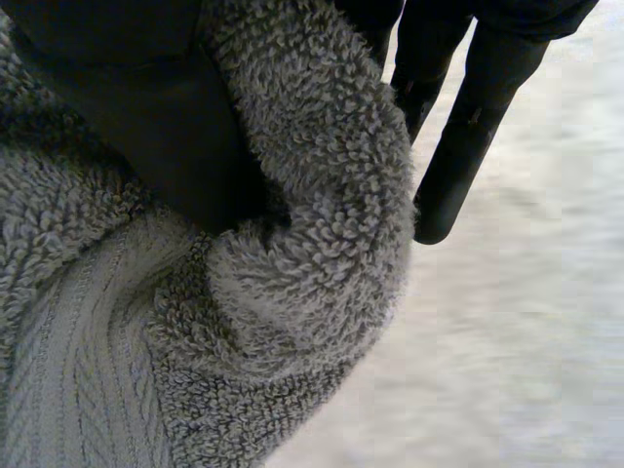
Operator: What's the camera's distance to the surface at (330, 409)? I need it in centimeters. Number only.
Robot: 45.8
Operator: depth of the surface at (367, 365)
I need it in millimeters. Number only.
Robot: 468
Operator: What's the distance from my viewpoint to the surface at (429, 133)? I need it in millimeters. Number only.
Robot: 541
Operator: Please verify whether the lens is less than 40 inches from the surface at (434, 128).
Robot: yes
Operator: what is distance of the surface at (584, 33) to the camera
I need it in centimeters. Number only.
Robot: 56.7
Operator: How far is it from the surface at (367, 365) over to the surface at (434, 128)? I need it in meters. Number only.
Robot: 0.335
